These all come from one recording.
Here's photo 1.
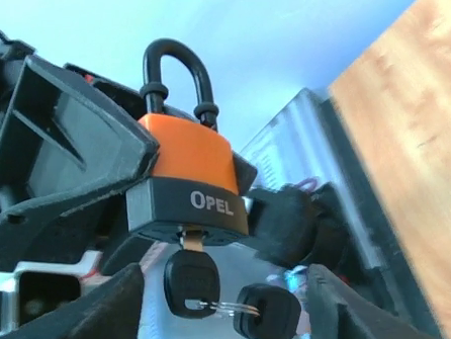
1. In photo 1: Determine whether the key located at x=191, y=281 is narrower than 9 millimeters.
No.
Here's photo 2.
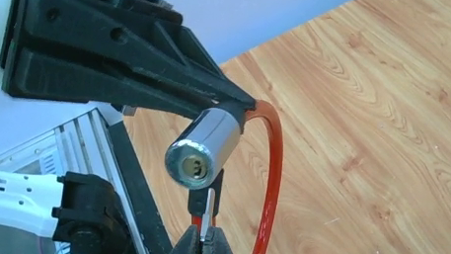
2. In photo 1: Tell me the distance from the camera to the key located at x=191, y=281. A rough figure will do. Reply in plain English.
About 146 millimeters.
